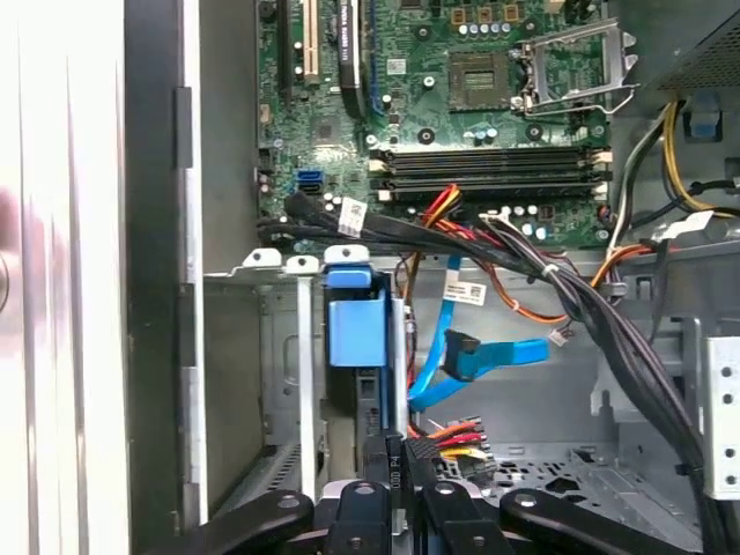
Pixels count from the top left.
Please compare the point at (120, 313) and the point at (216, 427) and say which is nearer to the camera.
the point at (216, 427)
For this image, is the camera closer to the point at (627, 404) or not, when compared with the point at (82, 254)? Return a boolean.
true
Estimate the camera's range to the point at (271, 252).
roughly 182 millimetres
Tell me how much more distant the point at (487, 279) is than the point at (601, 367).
roughly 65 millimetres
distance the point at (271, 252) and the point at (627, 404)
roughly 226 millimetres
